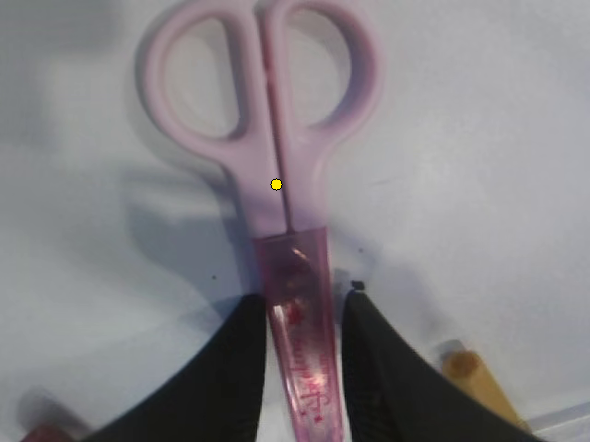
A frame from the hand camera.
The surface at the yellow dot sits 1.6 inches from the gripper's fingertips.
